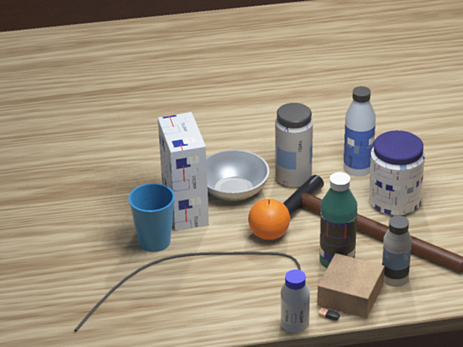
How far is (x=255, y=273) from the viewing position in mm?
2055

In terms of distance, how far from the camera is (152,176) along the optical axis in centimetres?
226.1

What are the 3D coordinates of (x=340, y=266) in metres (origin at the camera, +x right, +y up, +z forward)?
(0.166, -0.142, 2.003)

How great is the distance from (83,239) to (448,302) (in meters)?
0.59

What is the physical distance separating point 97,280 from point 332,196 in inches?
15.37

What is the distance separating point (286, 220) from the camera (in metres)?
2.09

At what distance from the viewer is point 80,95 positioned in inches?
97.20

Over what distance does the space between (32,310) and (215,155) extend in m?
0.44

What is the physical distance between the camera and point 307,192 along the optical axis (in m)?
2.18

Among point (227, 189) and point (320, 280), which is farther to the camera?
point (227, 189)

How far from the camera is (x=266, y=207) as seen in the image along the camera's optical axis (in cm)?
208.9

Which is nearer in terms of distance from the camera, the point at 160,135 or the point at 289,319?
the point at 289,319

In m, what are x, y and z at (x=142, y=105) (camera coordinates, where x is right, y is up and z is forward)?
(-0.166, 0.127, 2.438)

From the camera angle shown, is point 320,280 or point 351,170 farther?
point 351,170

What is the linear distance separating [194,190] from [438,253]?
39.7 cm

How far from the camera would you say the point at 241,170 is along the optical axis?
225.1cm

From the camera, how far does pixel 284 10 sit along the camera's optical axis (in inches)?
106.46
